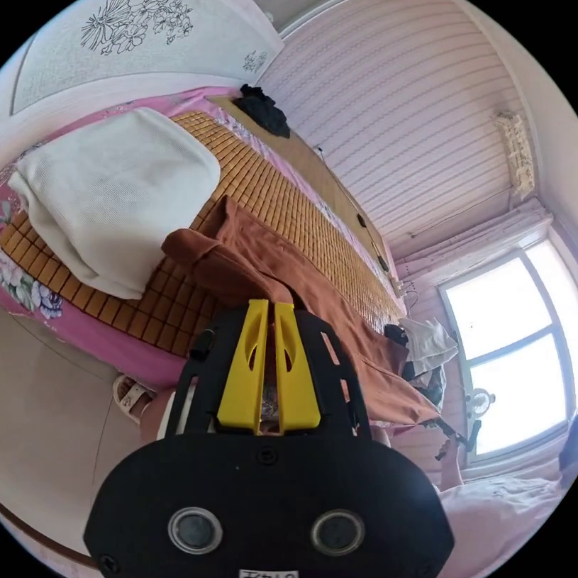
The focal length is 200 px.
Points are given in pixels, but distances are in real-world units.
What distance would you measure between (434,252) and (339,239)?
6.752ft

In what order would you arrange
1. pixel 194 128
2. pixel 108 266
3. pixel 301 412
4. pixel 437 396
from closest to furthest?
1. pixel 301 412
2. pixel 108 266
3. pixel 194 128
4. pixel 437 396

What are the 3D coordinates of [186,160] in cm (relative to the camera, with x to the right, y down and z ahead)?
(-15.4, -20.2, 24.8)

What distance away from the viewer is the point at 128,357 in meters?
0.226

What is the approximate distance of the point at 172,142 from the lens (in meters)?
0.228

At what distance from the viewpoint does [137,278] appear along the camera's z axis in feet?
0.649

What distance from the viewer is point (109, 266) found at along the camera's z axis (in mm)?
161

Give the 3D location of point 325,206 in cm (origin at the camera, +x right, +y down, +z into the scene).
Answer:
(20.5, -46.0, 105.8)

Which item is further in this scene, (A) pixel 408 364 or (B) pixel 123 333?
(A) pixel 408 364

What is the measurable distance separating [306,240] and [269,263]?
26.2 cm

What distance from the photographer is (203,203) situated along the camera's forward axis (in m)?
0.311

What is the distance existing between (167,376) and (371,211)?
2.370 m

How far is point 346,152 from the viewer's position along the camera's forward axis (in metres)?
1.606

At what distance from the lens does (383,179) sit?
5.760 ft

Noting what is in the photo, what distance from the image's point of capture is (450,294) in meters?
2.068

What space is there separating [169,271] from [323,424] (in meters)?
0.327

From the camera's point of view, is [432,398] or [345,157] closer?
[432,398]

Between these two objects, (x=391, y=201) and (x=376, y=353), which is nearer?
(x=376, y=353)

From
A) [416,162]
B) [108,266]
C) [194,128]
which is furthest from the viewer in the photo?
[416,162]

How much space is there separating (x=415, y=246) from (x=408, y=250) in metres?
0.110

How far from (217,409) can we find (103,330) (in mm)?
273

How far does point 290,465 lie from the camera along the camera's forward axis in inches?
1.63

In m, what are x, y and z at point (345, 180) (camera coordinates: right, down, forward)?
(0.577, -1.101, 1.823)
